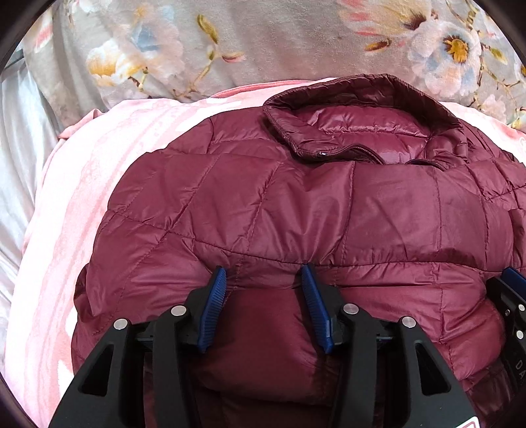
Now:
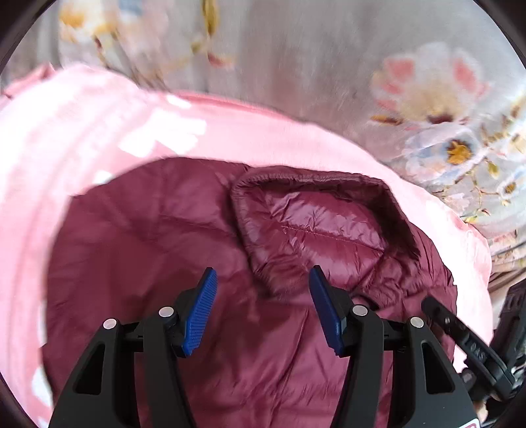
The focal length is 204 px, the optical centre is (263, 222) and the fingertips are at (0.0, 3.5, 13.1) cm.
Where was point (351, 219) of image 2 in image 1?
[381, 116]
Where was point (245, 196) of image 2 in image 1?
[274, 108]
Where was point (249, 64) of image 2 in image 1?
[254, 50]
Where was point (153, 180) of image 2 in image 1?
[203, 128]
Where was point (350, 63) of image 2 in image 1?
[317, 13]
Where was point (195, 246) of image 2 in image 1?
[242, 147]
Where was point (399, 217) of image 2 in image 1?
[421, 100]
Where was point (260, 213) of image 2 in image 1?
[292, 118]
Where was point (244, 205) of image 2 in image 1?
[275, 113]
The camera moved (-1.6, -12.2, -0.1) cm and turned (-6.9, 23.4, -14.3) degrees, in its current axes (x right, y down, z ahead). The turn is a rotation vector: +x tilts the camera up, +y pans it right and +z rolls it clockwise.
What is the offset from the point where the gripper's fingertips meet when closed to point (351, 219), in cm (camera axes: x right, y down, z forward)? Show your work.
Match in image 1: (381, 116)
Lens distortion: too large to triangulate
Estimated depth ~ 22.8 cm
Right of the camera ~ 10.5 cm
Down from the camera ~ -0.4 cm
From the fingertips = (right, down, depth) - fingertips = (10.5, -0.4, 22.8) - (0.0, 3.5, 13.1) = (10.5, -3.9, 9.7) cm
Would the fingertips close on that exact spot? no
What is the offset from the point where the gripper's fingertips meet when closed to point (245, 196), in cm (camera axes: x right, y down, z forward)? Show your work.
Match in image 1: (274, 108)
Lens distortion: too large to triangulate
Estimated depth ~ 17.4 cm
Right of the camera = (x - centre x) * depth / focal length = (245 - 263) * 17.4 / 204 = -1.5 cm
Down from the camera = (y - centre y) * depth / focal length = (196 - 222) * 17.4 / 204 = -2.2 cm
From the fingertips = (right, down, depth) - fingertips = (-1.5, -2.2, 17.4) - (0.0, 3.5, 13.1) = (-1.5, -5.7, 4.3) cm
Would the fingertips close on that exact spot? no
